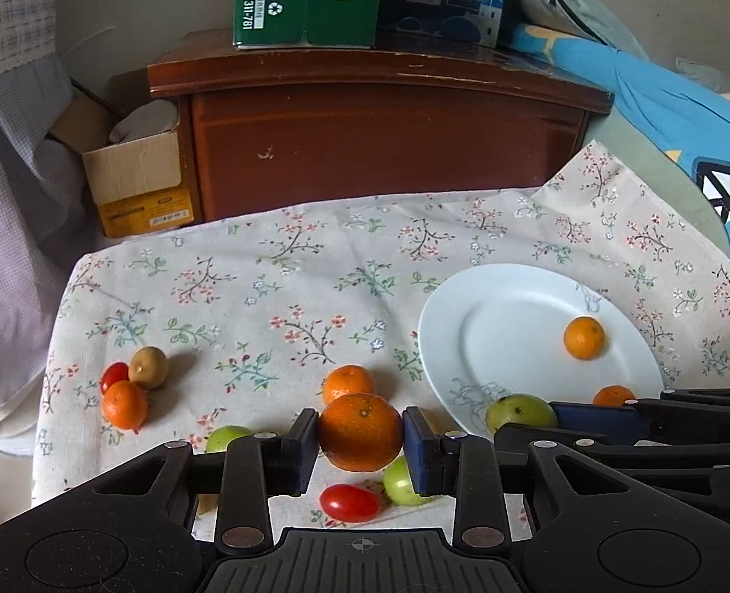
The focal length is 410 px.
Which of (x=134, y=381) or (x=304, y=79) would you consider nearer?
(x=134, y=381)

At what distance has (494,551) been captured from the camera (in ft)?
0.181

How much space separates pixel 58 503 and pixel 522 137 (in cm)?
48.5

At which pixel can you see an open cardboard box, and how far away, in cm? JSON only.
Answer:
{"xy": [139, 181], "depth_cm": 43.1}

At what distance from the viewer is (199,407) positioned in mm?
237

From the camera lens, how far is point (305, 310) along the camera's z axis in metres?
0.308

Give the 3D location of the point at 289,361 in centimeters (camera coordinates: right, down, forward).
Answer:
(-5.1, 4.4, 27.2)

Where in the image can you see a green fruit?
(403,480)

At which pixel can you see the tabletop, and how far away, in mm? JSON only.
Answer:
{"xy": [307, 281], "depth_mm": 329}

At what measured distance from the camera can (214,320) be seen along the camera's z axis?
0.960ft

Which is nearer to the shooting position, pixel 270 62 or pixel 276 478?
pixel 276 478

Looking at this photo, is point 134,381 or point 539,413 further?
point 134,381

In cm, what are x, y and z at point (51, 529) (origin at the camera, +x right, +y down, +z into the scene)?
(-5.6, 4.0, 4.7)

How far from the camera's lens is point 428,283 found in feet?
1.126

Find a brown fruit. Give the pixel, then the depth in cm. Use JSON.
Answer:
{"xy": [147, 367], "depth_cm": 23.0}

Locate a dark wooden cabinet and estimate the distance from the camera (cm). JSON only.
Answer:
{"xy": [379, 132], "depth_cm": 36.8}

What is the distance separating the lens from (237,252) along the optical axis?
1.150 ft

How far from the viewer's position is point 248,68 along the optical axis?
0.277 metres

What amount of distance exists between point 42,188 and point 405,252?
0.417 meters

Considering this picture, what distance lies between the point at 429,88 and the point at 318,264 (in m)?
0.195

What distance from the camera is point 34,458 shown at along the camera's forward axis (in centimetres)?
18.6

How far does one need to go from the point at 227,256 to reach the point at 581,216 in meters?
0.404

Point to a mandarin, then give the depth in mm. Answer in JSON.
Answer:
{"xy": [125, 404], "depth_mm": 207}
